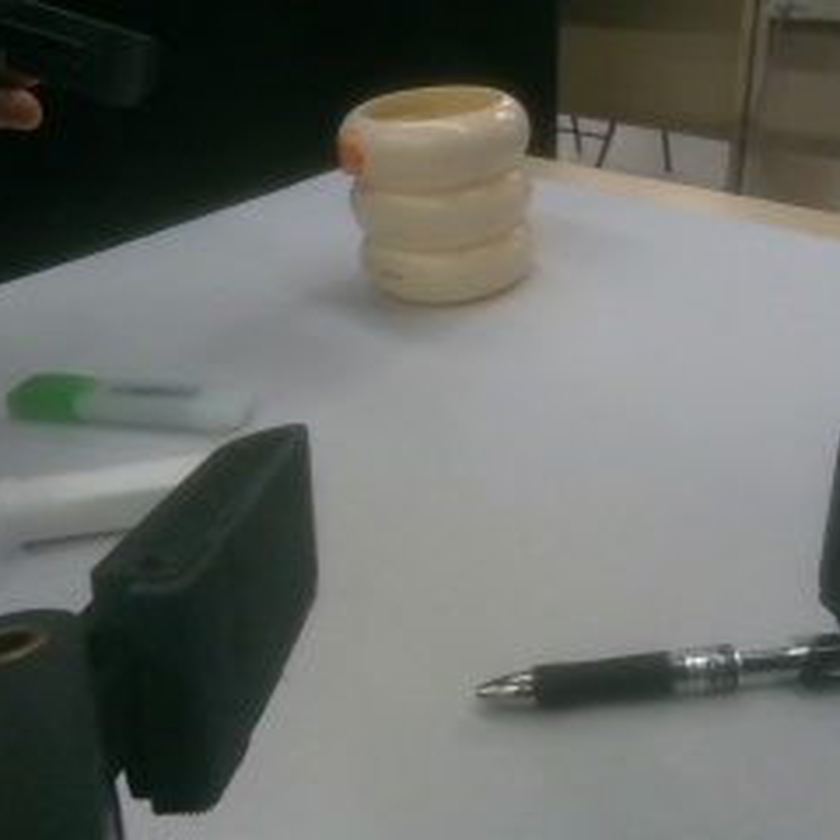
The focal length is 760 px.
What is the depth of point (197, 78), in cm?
92.0
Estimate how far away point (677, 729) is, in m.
0.207
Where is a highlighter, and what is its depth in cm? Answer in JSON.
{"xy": [54, 397], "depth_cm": 35.6}
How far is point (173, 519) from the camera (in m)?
0.077
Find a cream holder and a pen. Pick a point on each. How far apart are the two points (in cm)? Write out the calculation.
Cream holder: at (432, 145), depth: about 37.5 cm
Pen: at (824, 659), depth: about 21.2 cm
Offset in the image plane: about 23.8 cm
Depth offset = 37.5 - 21.2 = 16.3 cm
Distance = sqrt(offset in the image plane^2 + depth offset^2) = sqrt(23.8^2 + 16.3^2) = 28.8 cm
